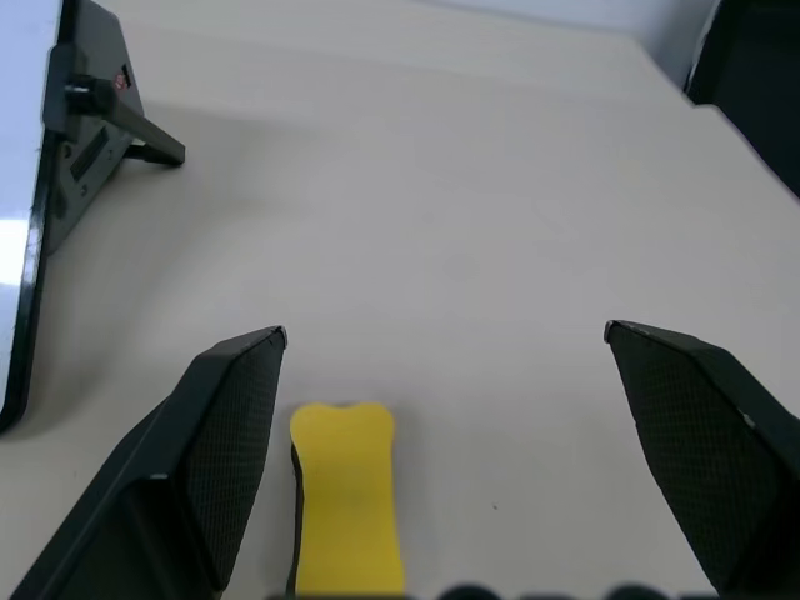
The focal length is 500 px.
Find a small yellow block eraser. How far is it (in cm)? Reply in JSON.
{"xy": [348, 555], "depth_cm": 14.0}
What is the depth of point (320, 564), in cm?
13.9
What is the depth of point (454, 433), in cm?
18.7
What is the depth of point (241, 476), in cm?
7.7
